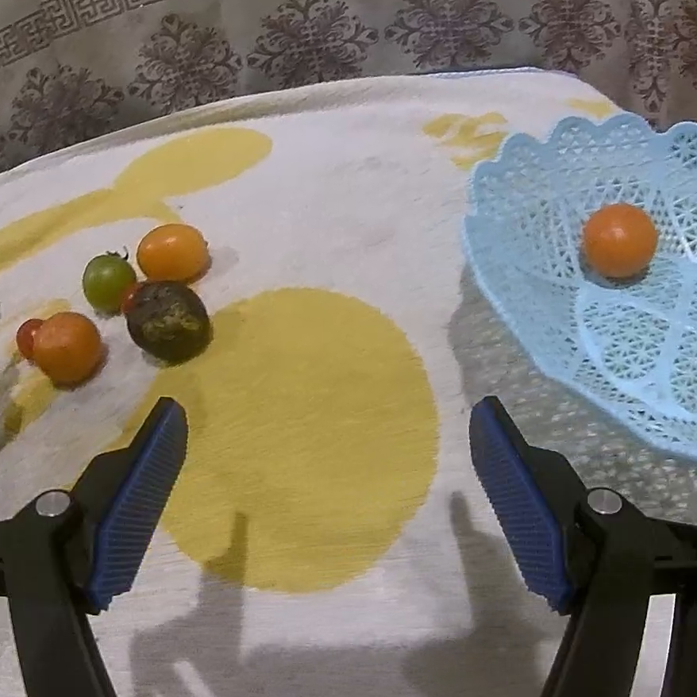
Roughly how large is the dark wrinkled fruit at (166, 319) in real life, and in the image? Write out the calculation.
Real size ≈ 4.3 cm
Opposite edges: (148, 282), (187, 360)
Size in the image = √((187 − 148)² + (360 − 282)²) = 87 px
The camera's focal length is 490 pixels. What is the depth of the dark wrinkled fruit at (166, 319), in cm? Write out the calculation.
Distance from the camera = focal length × real size / size in the image = 490 × 4.3 / 87 = 24.2 cm
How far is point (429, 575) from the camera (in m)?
0.137
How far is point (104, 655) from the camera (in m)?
0.127
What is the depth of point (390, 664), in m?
0.117
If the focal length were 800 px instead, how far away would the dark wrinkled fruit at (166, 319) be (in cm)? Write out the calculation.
Distance from the camera = focal length × real size / size in the image = 800 × 4.3 / 87 = 39.5 cm
